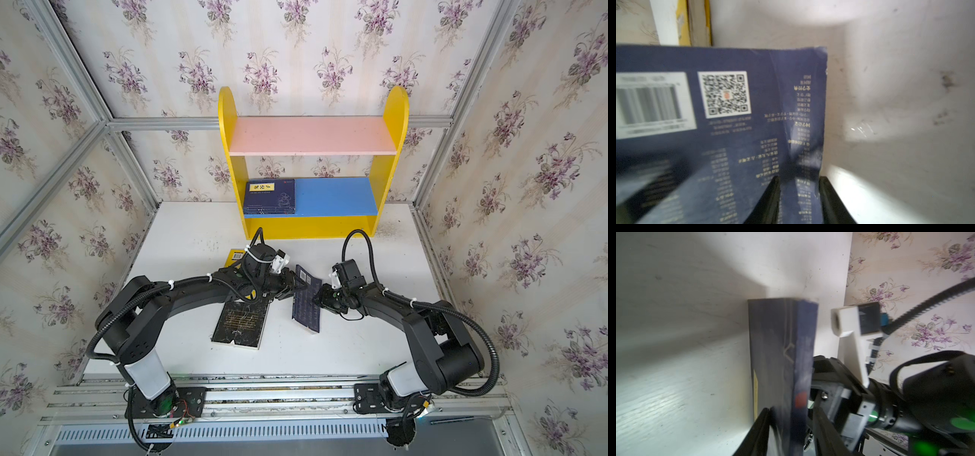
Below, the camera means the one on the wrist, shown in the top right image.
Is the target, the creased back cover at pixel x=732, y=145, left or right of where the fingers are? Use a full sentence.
To bring the tool in line with the creased back cover at pixel x=732, y=145, nudge it left.
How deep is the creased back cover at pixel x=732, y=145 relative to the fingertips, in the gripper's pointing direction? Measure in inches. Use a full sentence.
Along where the gripper points, the separation between its tips and the creased back cover at pixel x=732, y=145 is 0.2 inches.
